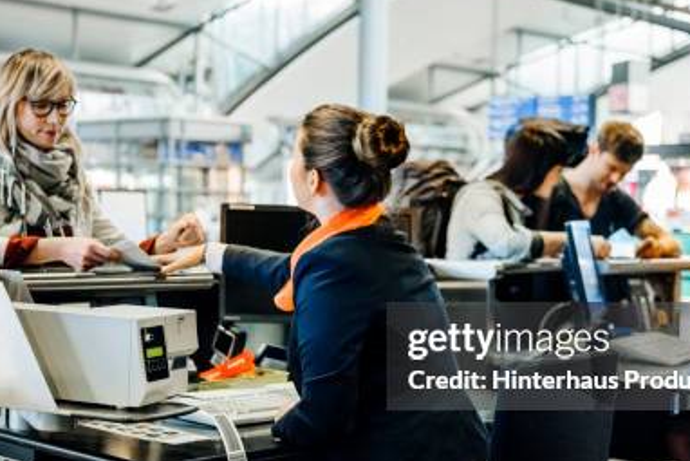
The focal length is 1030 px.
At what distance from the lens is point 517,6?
18.1 meters

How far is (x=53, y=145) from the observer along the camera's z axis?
2627 millimetres

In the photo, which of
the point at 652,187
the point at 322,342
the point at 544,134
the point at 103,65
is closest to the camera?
the point at 322,342

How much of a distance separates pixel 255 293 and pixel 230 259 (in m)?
0.29

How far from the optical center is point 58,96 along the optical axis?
252 centimetres

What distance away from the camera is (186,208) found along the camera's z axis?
40.7 ft

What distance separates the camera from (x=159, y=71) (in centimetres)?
1748

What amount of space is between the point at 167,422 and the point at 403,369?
486 millimetres

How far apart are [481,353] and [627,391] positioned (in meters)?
0.47

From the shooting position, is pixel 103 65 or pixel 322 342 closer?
pixel 322 342

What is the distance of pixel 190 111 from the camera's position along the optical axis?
17262mm

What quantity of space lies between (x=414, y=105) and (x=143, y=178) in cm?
740

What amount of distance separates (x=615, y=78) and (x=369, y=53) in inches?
123

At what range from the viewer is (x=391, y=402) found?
199cm

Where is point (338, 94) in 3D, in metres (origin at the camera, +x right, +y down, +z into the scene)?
(-0.11, -2.36, 18.08)

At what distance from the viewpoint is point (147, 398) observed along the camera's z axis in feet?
6.39

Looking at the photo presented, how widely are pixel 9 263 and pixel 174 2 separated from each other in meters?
14.3

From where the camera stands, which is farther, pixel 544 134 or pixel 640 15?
pixel 640 15

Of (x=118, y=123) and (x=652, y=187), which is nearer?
(x=652, y=187)

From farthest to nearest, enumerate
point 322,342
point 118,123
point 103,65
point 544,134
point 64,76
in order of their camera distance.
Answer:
point 103,65 > point 118,123 > point 544,134 > point 64,76 > point 322,342

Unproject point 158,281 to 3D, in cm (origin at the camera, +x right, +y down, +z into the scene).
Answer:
(-47, 13, 256)

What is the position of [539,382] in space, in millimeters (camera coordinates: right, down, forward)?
(364, 285, 1964)

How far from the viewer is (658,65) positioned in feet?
63.8
